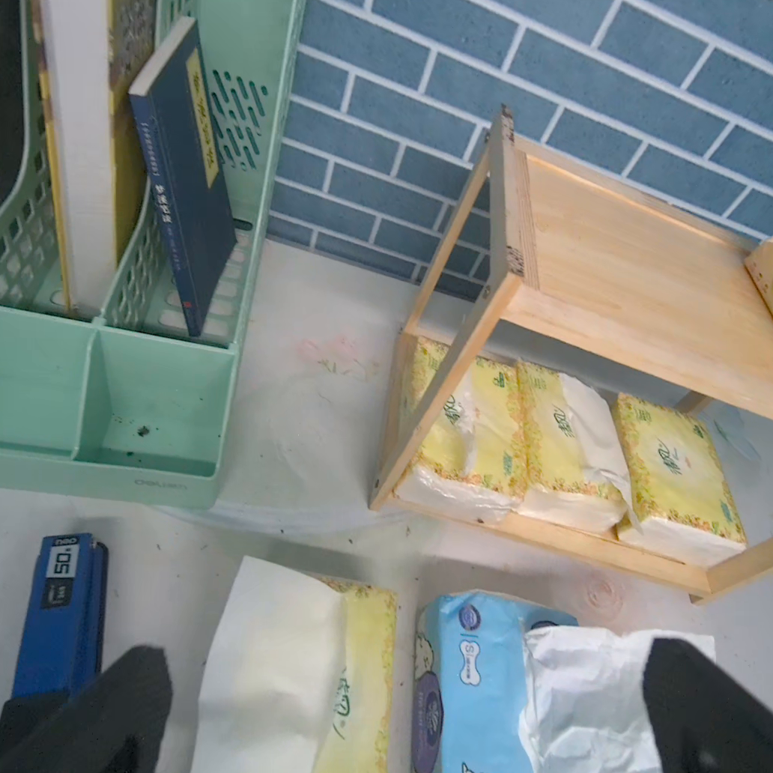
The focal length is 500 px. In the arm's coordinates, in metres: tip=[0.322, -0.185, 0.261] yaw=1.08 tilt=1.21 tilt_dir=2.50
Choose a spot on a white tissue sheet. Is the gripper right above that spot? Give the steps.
White tissue sheet: at (275, 658)
Going straight down, the gripper lands at: (253, 759)
Error right in the picture ≈ 0.005 m
Error up in the picture ≈ 0.042 m
Picture right, in the arm's axes = (cos(yaw), sin(yaw)) = (cos(1.08), sin(1.08)) = (0.471, 0.882)
Picture up, in the arm's axes = (-sin(yaw), cos(yaw)) = (-0.882, 0.471)
Move = error right × picture right + error up × picture up = 0.005 × (0.471, 0.882) + 0.042 × (-0.882, 0.471) = (-0.035, 0.024) m
New position = tip + move = (0.322, -0.185) + (-0.035, 0.024) = (0.287, -0.161) m
Length of the move = √((-0.035)² + 0.024²) = 0.042 m
Lined up (within 0.02 m)? 0.042 ≥ 0.02, so no
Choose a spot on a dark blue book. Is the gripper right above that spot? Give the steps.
Dark blue book: at (165, 93)
Going straight down, the gripper lands at: (253, 759)
Error right in the picture ≈ -0.130 m
Error up in the picture ≈ 0.306 m
Picture right, in the arm's axes = (cos(yaw), sin(yaw)) = (cos(1.08), sin(1.08)) = (0.471, 0.882)
Picture up, in the arm's axes = (-sin(yaw), cos(yaw)) = (-0.882, 0.471)
Move = error right × picture right + error up × picture up = -0.130 × (0.471, 0.882) + 0.306 × (-0.882, 0.471) = (-0.331, 0.029) m
New position = tip + move = (0.322, -0.185) + (-0.331, 0.029) = (-0.009, -0.156) m
Length of the move = √((-0.331)² + 0.029²) = 0.332 m
Lined up (within 0.02 m)? 0.332 ≥ 0.02, so no
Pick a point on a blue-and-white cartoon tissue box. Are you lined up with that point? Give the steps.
Blue-and-white cartoon tissue box: at (470, 692)
Going straight down, the gripper lands at: (253, 759)
Error right in the picture ≈ 0.116 m
Error up in the picture ≈ 0.031 m
Picture right, in the arm's axes = (cos(yaw), sin(yaw)) = (cos(1.08), sin(1.08)) = (0.471, 0.882)
Picture up, in the arm's axes = (-sin(yaw), cos(yaw)) = (-0.882, 0.471)
Move = error right × picture right + error up × picture up = 0.116 × (0.471, 0.882) + 0.031 × (-0.882, 0.471) = (0.027, 0.117) m
New position = tip + move = (0.322, -0.185) + (0.027, 0.117) = (0.349, -0.068) m
Length of the move = √(0.027² + 0.117²) = 0.120 m
Lined up (within 0.02 m)? 0.120 ≥ 0.02, so no
